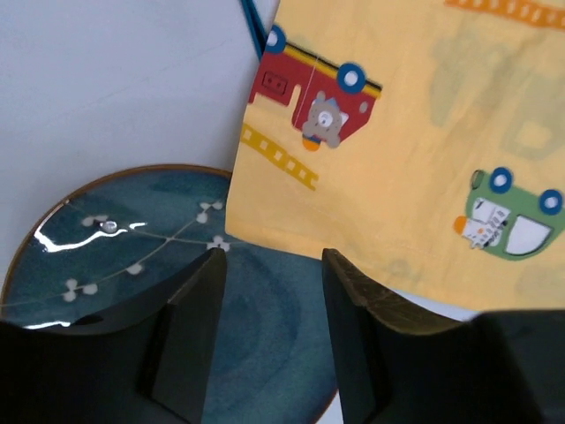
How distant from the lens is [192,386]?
0.099 meters

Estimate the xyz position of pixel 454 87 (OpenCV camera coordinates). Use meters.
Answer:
(0.108, -0.083, 0.219)

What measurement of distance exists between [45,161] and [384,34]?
0.730 feet

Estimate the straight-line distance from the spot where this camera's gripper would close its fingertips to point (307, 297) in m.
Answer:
0.094

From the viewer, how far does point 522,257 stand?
24.7 cm

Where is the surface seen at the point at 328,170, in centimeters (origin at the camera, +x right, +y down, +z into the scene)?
(2.8, -3.0, 22.5)

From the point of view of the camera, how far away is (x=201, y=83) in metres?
0.208

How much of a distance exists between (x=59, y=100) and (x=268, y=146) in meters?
0.128

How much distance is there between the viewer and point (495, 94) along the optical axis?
0.222 meters

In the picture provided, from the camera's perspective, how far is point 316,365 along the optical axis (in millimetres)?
234

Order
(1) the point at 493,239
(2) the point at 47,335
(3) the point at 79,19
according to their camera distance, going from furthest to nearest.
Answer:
(1) the point at 493,239 > (3) the point at 79,19 > (2) the point at 47,335

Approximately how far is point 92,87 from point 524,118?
27.6 centimetres

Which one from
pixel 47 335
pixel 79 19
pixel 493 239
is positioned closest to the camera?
pixel 47 335

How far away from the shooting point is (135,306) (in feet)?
0.275

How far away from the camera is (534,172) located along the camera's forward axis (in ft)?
0.770

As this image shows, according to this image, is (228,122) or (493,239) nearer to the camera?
(228,122)

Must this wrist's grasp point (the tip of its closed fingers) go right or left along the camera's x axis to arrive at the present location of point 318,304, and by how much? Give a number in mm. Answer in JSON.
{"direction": "right", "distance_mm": 28}

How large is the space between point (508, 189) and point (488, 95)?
0.065 metres

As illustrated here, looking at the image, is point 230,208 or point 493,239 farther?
point 493,239

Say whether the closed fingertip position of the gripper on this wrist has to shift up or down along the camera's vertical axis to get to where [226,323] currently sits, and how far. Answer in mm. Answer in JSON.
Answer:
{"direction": "down", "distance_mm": 56}

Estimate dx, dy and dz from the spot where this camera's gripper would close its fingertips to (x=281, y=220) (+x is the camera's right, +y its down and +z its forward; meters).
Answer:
(0.003, -0.014, 0.079)

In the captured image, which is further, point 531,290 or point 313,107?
point 531,290

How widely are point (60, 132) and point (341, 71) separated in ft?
0.576

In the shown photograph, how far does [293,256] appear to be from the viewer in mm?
231

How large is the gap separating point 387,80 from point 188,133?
12.9 cm

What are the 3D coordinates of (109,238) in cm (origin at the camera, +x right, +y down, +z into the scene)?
(-10.8, 1.3, 21.1)

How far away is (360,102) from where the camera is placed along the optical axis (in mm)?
217
